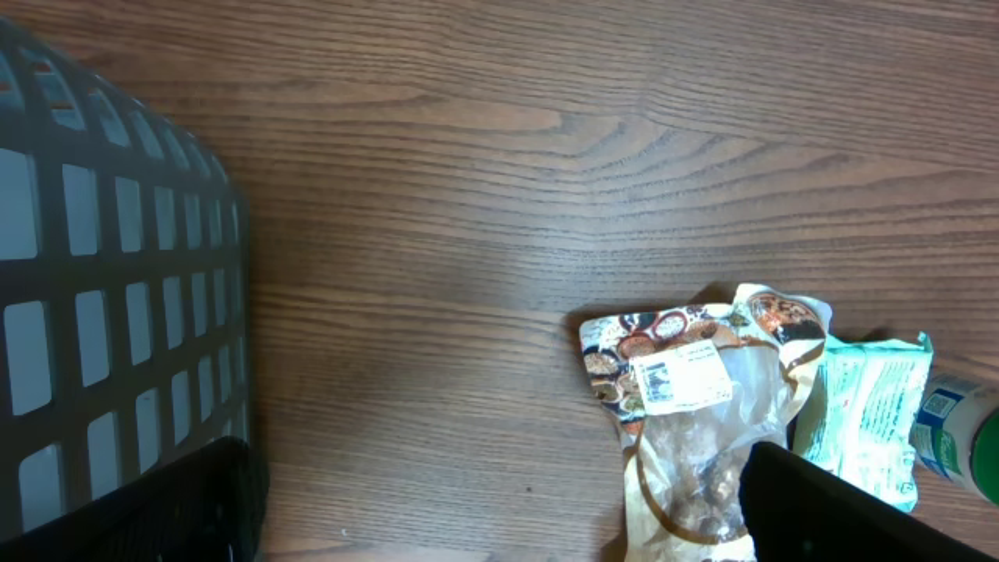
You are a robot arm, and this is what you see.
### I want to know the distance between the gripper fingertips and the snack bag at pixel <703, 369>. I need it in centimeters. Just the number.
22.5

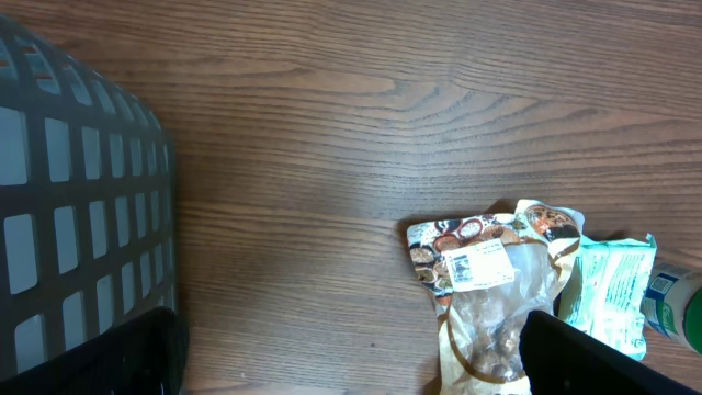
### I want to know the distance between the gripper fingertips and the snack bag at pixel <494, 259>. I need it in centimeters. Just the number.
22.5

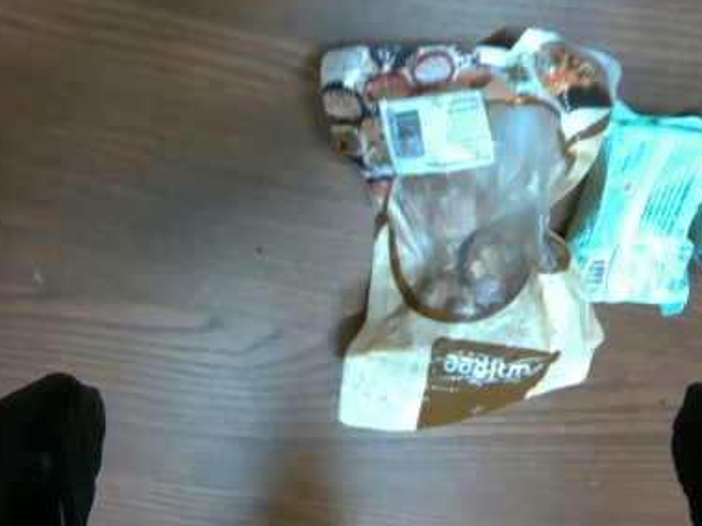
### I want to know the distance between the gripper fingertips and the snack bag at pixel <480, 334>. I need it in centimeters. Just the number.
23.2

